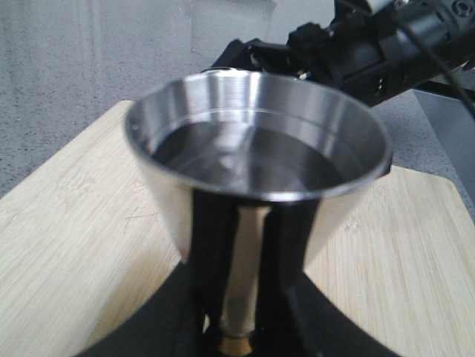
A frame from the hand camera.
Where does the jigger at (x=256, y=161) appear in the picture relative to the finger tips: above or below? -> Above.
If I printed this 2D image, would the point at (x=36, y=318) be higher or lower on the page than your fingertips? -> Lower.
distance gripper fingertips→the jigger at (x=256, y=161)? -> Approximately 4.7 centimeters.
